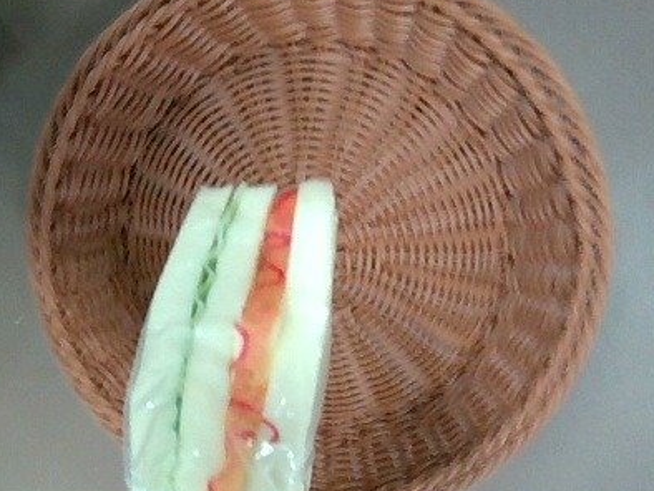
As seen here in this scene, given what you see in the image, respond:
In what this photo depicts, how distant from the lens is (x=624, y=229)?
1.172ft

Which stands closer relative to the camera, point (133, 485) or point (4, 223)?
point (133, 485)

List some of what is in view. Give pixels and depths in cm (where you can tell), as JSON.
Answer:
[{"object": "round reddish-brown wicker basket", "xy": [452, 181], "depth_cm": 34.5}, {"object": "clear-wrapped sandwich", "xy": [236, 380]}]

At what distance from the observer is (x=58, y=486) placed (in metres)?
0.424

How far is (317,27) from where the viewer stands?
33.0cm

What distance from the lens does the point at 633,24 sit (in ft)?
1.115

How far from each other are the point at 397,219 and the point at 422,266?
1.13 inches

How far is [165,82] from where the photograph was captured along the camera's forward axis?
341 millimetres

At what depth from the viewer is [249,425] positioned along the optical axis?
0.148 m

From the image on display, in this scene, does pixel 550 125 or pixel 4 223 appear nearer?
pixel 550 125

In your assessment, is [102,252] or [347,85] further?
[102,252]

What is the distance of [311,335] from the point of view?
164 millimetres

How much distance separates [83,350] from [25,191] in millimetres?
109

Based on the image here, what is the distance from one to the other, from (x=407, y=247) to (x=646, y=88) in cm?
14.4

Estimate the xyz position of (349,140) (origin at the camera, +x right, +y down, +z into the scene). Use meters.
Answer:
(0.011, -0.055, 0.347)

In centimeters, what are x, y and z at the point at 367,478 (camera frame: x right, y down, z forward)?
(2.3, 13.0, 35.0)

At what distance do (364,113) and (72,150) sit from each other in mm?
152

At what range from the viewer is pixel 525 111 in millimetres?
305
